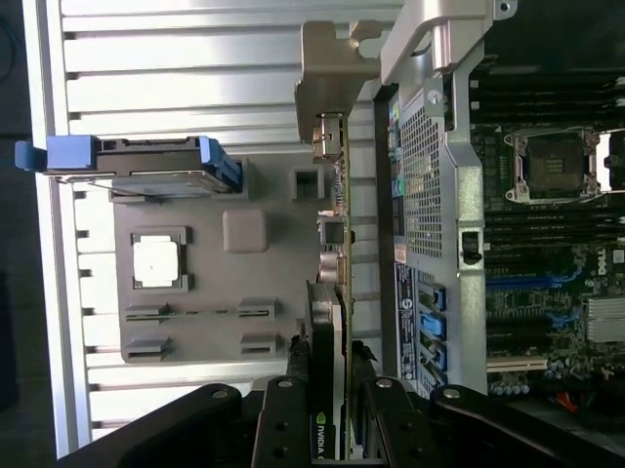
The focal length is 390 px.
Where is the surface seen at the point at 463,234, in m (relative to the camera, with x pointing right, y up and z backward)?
(0.092, 0.002, -0.232)

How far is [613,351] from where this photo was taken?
393 millimetres

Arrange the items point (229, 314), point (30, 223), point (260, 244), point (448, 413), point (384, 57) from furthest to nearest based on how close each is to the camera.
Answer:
point (30, 223)
point (229, 314)
point (384, 57)
point (260, 244)
point (448, 413)

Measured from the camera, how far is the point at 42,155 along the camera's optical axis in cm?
23.1

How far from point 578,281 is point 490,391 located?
0.144 meters

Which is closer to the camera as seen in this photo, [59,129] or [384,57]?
[384,57]

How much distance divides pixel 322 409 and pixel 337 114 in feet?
0.351

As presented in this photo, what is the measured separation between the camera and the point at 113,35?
38.7 centimetres

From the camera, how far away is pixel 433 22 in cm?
23.3

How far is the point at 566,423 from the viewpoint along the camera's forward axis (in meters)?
0.345

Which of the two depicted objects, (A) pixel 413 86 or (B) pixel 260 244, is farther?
(A) pixel 413 86

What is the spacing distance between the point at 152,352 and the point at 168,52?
0.987 feet

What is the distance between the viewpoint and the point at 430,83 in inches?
9.55

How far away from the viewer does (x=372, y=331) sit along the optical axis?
1.323ft

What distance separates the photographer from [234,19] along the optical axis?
0.388 m

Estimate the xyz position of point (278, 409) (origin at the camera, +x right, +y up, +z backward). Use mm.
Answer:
(-8, -41, -91)

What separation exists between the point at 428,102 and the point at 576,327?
303 millimetres

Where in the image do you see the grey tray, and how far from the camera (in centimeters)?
[283,274], 39.3 centimeters

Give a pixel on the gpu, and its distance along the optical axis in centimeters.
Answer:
(333, 292), 14.6 centimeters
